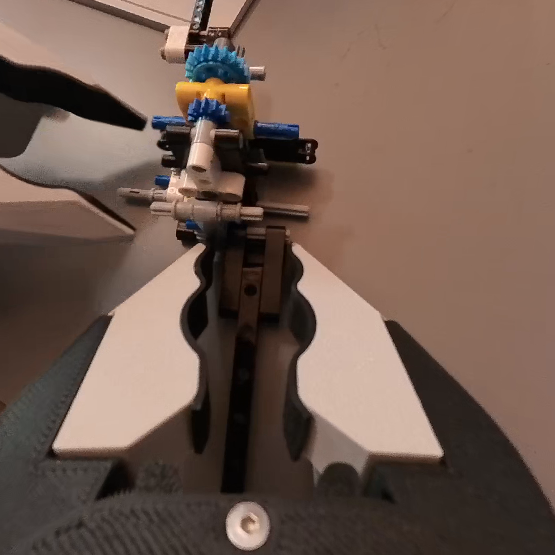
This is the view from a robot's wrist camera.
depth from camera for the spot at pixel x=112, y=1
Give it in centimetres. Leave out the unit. 19.2
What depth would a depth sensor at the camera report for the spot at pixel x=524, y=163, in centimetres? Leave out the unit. 16.2
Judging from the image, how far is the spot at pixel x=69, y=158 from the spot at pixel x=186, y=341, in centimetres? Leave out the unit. 14.4
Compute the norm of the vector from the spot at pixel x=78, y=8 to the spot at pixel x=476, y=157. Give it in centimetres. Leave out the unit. 22.8
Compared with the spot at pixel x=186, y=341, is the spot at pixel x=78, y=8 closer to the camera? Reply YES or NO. NO
